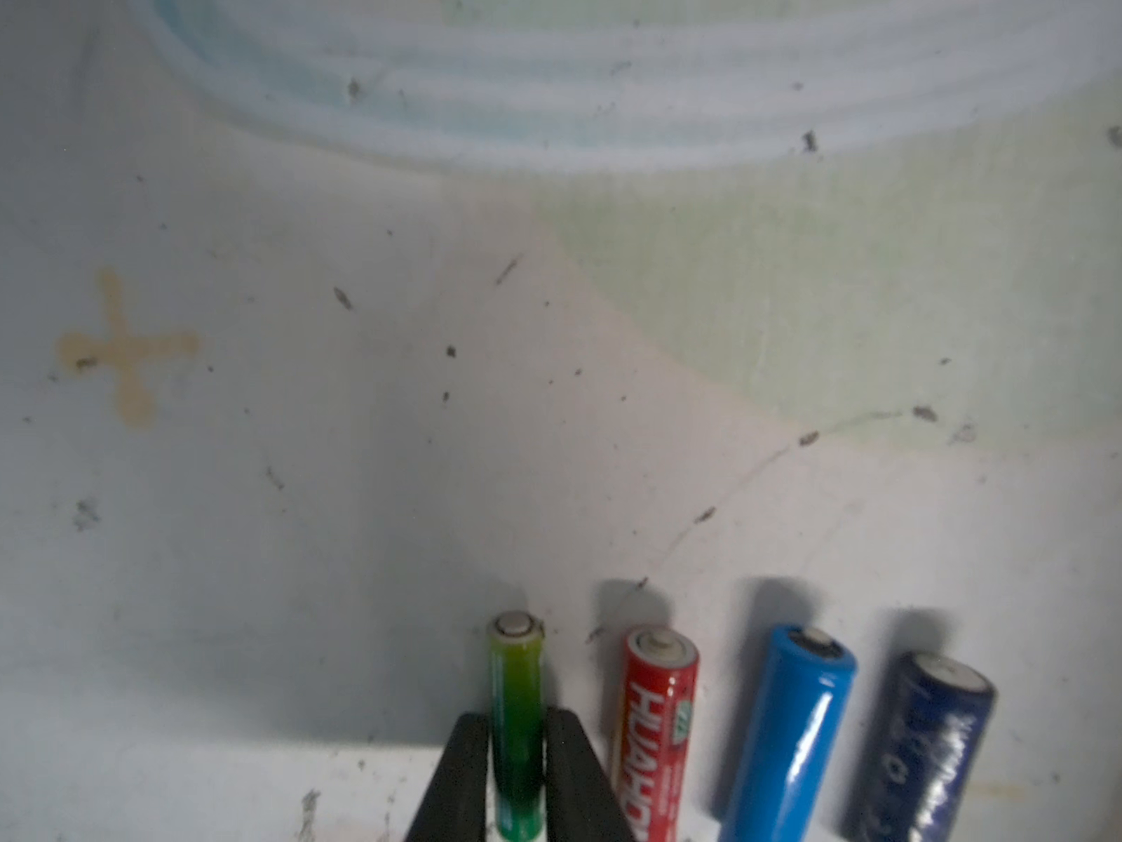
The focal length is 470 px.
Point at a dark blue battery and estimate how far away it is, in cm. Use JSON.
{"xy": [944, 699], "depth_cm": 8.6}
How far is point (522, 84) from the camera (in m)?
0.073
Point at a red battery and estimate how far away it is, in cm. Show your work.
Location: (653, 720)
Endpoints: (615, 730), (687, 738)
Apparent span = sqrt((687 - 615)^2 + (738 - 730)^2) = 72 px
Physical span ≈ 1.3 cm
Distance = focal length * physical span / apparent span = 470 * 1.3 / 72 = 8.5 cm
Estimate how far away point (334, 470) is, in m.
0.086
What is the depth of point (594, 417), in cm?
8.4
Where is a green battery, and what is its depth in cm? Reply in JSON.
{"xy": [513, 633], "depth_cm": 8.6}
